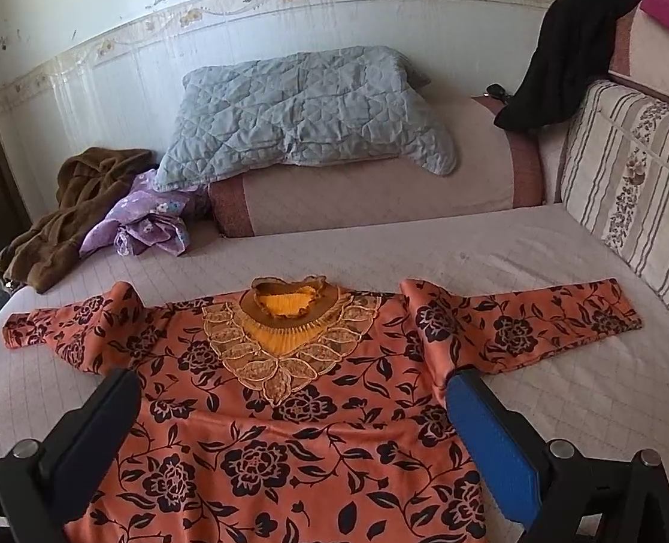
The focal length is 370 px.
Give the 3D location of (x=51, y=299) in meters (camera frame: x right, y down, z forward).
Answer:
(-0.603, 0.066, 0.618)

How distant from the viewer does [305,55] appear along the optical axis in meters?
0.782

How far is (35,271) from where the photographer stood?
644 millimetres

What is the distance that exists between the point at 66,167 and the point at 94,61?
354mm

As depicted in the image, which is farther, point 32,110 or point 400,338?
point 32,110

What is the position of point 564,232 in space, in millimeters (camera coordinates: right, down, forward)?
(492, -78, 669)

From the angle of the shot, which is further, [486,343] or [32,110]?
[32,110]

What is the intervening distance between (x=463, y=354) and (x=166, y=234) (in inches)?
24.19

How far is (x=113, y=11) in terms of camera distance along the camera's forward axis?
2.363 feet

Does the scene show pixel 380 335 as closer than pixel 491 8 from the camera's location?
Yes

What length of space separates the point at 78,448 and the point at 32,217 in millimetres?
1399

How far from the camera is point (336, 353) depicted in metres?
0.473

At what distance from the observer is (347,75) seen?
0.721m

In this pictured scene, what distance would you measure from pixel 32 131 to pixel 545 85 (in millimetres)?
1531

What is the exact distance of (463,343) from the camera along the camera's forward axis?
16.17 inches

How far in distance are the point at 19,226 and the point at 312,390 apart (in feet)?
4.033

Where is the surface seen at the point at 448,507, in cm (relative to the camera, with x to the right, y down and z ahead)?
(11.5, 22.2, 28.5)

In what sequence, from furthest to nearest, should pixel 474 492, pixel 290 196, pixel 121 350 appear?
pixel 290 196 > pixel 121 350 > pixel 474 492

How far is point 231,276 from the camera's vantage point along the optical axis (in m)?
0.648

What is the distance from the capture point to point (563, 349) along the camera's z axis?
424 millimetres

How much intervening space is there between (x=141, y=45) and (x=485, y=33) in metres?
0.973

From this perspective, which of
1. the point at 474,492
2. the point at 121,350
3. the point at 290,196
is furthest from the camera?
the point at 290,196

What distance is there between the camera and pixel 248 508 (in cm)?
29.4
